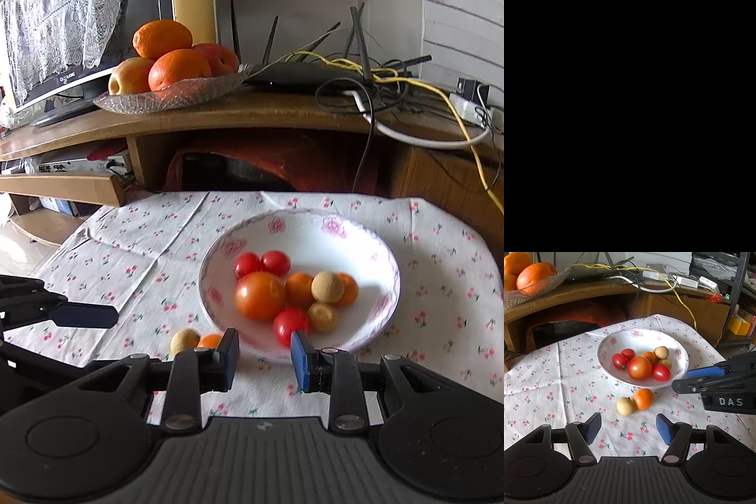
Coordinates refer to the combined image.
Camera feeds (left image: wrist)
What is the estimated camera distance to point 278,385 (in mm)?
202

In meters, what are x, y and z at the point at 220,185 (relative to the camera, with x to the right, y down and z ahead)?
(-0.053, -0.111, 0.473)

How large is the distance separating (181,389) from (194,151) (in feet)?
1.405

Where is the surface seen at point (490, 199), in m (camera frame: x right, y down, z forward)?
(0.289, -0.070, 0.260)

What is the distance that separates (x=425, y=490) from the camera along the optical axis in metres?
0.029

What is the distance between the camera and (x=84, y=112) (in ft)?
1.733

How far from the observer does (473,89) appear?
0.976ft

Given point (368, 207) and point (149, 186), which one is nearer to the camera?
point (368, 207)

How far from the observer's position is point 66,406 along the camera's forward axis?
0.052 m

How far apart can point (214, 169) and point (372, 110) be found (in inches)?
10.75

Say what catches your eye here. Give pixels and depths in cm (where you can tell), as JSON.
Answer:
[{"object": "white flowered bowl", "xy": [301, 217], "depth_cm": 30.7}, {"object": "loose longan", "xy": [184, 340], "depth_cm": 21.4}, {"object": "small orange", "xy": [210, 340]}, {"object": "large tomato", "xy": [260, 296], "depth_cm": 21.9}]

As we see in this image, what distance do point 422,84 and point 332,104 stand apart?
12.6 centimetres

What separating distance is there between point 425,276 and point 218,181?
1.136 feet

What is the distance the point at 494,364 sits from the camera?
0.171 m

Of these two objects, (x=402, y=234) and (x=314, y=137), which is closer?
(x=402, y=234)

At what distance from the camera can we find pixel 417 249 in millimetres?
283

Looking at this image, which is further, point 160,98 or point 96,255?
point 96,255

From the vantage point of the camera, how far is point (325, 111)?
29.1cm
